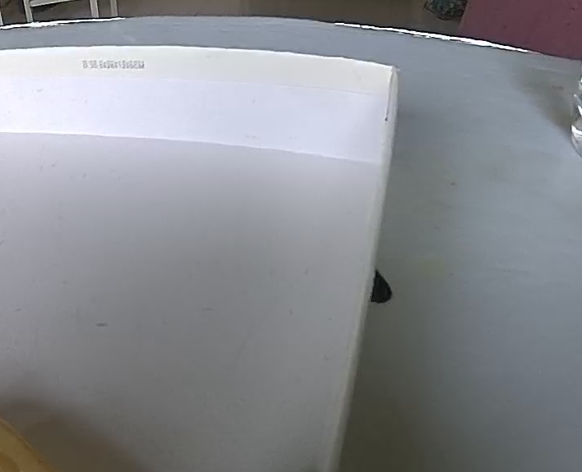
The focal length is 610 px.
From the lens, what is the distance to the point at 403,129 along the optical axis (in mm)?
304

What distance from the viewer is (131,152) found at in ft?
0.93

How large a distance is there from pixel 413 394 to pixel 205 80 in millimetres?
165

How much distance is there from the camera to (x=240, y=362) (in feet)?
0.63

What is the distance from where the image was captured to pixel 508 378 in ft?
0.62

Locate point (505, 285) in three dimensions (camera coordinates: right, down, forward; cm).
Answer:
(8.1, 1.7, 22.2)

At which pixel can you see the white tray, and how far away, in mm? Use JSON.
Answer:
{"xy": [168, 89], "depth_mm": 275}

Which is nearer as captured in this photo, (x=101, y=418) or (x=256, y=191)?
(x=101, y=418)

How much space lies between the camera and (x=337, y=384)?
18.6 cm

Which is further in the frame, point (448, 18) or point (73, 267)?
point (448, 18)

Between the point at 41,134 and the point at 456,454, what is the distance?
0.26 metres

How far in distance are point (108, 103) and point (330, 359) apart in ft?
0.56

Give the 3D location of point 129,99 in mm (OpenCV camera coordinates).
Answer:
(-77, -67, 282)

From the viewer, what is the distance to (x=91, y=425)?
0.17 metres

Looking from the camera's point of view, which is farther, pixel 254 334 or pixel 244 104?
pixel 244 104

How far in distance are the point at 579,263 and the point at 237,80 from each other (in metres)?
0.17

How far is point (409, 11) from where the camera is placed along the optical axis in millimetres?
2369

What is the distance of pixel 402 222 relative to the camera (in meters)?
0.25
